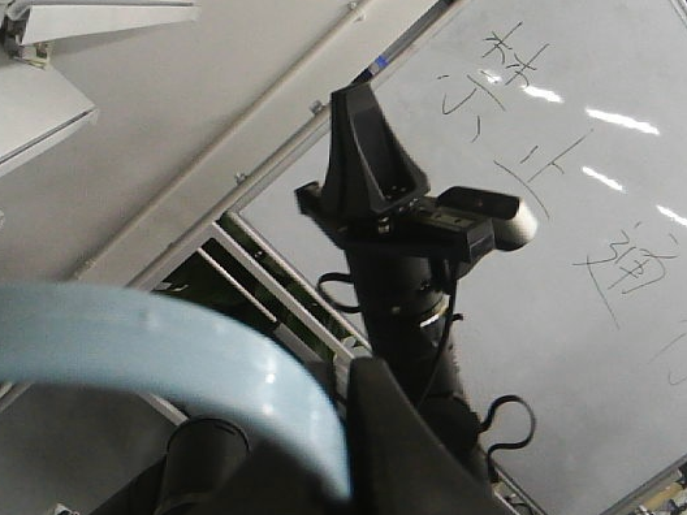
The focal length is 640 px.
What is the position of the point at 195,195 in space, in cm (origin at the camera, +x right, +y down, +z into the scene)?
(-35.9, -15.0, 154.9)

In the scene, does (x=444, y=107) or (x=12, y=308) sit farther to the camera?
(x=444, y=107)

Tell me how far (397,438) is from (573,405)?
1470mm

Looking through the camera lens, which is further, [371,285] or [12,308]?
[371,285]

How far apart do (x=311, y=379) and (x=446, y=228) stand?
30.0cm

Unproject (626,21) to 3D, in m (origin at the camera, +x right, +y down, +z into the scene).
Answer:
(0.522, -0.436, 1.176)

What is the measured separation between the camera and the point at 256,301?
1348 millimetres

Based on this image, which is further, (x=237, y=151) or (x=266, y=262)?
(x=237, y=151)

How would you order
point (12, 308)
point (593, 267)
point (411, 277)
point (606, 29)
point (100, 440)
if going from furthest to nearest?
point (100, 440) > point (593, 267) > point (606, 29) > point (411, 277) > point (12, 308)

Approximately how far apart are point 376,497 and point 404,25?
4.972ft

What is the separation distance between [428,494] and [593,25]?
4.178ft

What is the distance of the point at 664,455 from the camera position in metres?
1.500

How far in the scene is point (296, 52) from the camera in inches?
58.03

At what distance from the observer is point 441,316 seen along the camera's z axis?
0.431 metres

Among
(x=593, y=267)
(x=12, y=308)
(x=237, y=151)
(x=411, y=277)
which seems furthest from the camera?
(x=237, y=151)

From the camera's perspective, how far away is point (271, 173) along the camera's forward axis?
1.216 m

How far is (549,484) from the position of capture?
1.502 meters

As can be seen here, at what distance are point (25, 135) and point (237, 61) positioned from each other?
59.3 cm

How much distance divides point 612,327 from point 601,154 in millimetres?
379

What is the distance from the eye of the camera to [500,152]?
4.071ft

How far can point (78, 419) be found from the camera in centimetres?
179.8

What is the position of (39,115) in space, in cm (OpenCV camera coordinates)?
(-50.8, -23.9, 106.9)

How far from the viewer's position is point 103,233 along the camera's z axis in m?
1.568
